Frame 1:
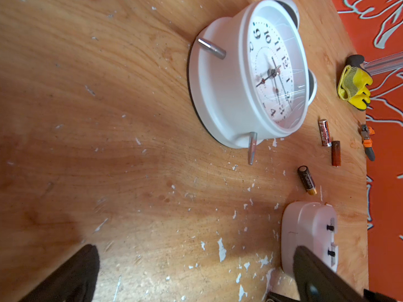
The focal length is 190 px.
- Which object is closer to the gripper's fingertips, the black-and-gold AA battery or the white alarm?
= white alarm
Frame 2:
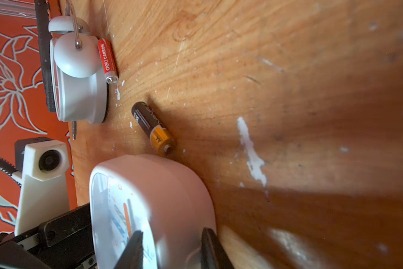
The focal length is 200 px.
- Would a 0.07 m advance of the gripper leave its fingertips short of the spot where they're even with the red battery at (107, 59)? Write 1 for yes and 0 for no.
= 1
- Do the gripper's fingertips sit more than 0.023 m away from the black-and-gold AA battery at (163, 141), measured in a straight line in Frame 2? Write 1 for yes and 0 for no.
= 1
